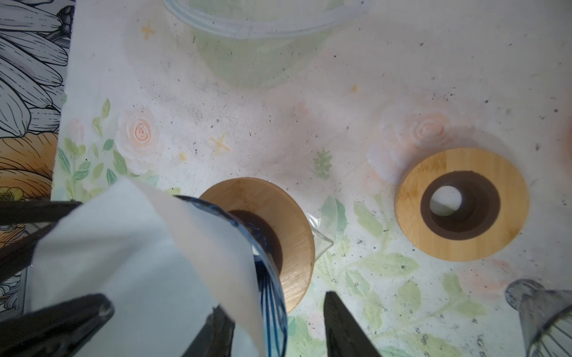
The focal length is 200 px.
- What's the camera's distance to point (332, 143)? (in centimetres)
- ~23.2 centimetres
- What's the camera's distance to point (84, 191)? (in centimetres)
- ~36.2 centimetres
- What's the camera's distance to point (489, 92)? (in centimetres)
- ~18.8 centimetres
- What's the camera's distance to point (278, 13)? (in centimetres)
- ~23.2 centimetres
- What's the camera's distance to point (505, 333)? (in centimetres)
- ~20.8 centimetres
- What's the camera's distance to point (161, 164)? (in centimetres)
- ~30.6 centimetres
